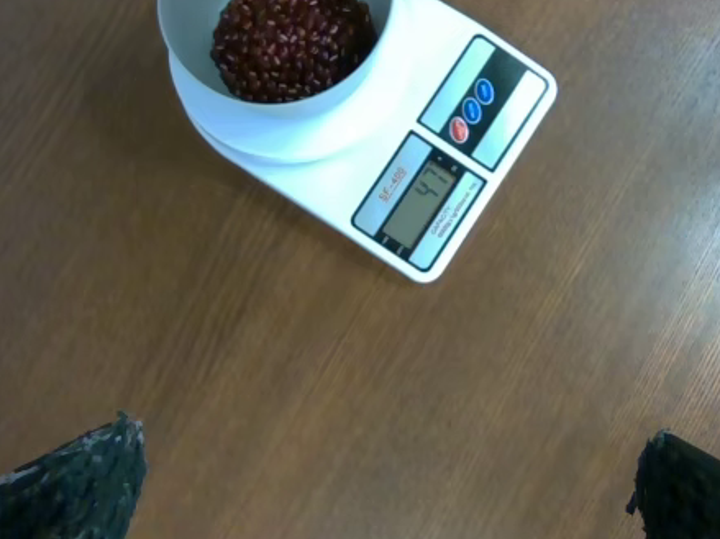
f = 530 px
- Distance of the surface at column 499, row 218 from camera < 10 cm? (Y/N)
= N
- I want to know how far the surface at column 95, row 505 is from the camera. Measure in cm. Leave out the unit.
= 8
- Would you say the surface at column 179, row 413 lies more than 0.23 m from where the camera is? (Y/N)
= Y
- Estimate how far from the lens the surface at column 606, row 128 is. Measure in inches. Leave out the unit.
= 13
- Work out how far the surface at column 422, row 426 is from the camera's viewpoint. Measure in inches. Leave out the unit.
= 13
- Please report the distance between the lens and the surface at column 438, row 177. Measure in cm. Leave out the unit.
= 32
